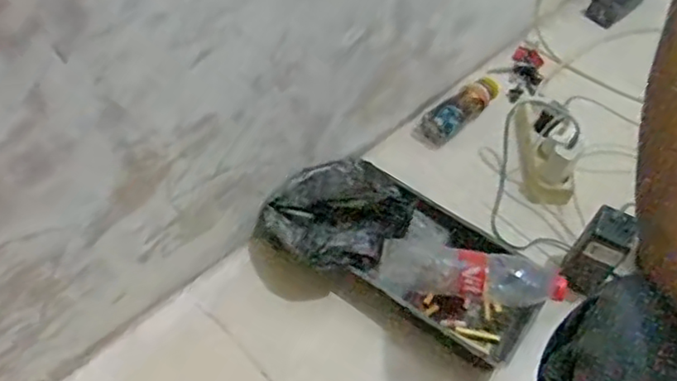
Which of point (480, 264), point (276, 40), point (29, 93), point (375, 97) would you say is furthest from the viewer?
point (375, 97)

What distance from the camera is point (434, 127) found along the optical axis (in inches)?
38.62

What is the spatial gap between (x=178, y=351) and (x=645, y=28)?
3.359 ft

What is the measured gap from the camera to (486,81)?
1046 millimetres

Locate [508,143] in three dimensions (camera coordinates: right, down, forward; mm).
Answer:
(269, -74, 984)

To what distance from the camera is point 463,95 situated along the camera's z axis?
100.7 cm

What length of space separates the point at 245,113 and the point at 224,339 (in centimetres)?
30.3

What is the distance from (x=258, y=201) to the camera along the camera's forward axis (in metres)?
0.813

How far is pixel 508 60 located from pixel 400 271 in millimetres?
535

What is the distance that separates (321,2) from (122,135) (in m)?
0.249

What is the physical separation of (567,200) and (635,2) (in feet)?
1.674

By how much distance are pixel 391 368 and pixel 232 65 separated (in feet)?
1.465

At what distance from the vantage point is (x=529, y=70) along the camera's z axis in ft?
3.687

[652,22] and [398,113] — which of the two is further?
[652,22]

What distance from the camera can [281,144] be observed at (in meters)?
0.772

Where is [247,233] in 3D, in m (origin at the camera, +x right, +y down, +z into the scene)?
(-0.120, 0.057, 0.826)

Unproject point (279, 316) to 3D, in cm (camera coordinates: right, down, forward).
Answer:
(-7.9, 16.8, 82.6)

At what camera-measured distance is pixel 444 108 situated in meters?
0.965

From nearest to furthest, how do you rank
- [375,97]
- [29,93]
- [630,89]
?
1. [29,93]
2. [375,97]
3. [630,89]

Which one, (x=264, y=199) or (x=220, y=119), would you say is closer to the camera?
(x=220, y=119)

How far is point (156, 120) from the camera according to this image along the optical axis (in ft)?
1.949

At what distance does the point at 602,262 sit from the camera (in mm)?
781

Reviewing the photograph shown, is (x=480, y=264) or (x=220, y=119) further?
(x=480, y=264)
